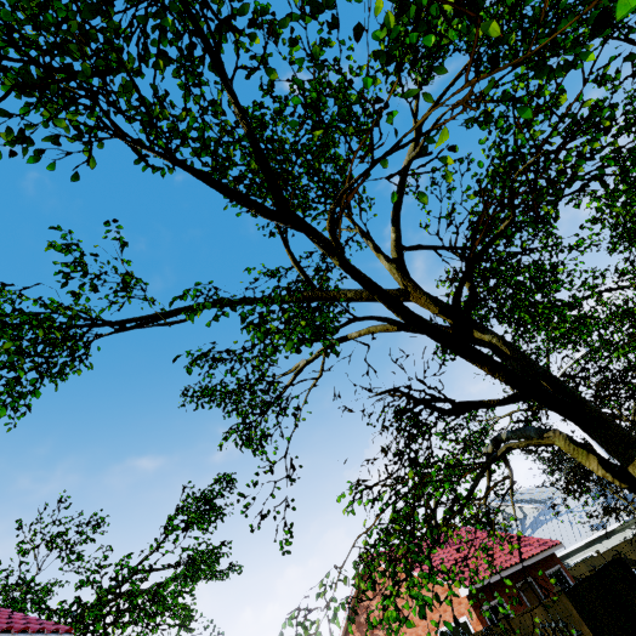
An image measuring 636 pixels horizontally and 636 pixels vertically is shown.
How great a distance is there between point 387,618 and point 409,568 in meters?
0.85

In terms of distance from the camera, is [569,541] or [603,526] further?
[569,541]

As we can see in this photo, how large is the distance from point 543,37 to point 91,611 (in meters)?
20.3

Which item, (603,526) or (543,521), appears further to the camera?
(543,521)

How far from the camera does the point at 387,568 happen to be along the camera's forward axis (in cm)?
650

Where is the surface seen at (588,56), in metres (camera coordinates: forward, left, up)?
(2.89, -1.99, 1.95)

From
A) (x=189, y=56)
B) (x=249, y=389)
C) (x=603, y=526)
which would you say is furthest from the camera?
(x=603, y=526)

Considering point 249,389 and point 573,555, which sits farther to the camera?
point 573,555

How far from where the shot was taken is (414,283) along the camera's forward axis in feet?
26.8

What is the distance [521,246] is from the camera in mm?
10300

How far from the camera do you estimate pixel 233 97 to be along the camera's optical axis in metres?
3.23

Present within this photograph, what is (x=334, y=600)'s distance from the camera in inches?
237

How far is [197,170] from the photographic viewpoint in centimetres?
413

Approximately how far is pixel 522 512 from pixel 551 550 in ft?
50.5

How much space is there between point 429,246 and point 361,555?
6509 mm

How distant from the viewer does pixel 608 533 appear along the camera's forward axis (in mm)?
30642

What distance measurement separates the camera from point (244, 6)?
3062 mm

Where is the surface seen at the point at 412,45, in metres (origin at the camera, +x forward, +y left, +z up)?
(3.17, -0.78, 2.29)

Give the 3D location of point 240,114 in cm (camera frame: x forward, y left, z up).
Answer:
(336, 70, 184)

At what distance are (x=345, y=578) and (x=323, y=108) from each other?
815 centimetres

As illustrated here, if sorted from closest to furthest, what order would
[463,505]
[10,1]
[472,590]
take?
[10,1]
[463,505]
[472,590]

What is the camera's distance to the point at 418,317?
595 centimetres

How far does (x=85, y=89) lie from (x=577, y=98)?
595 cm
